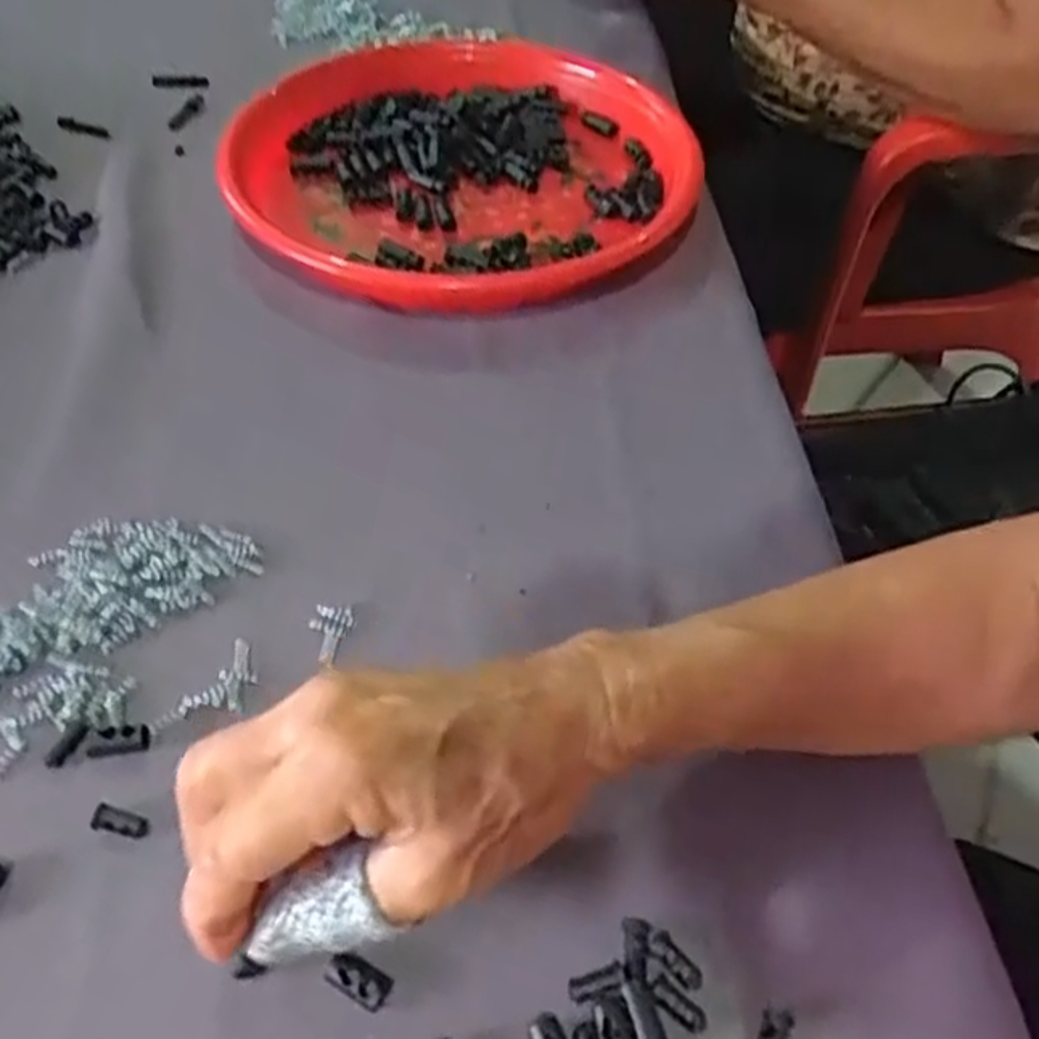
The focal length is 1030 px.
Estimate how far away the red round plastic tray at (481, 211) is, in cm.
56.6
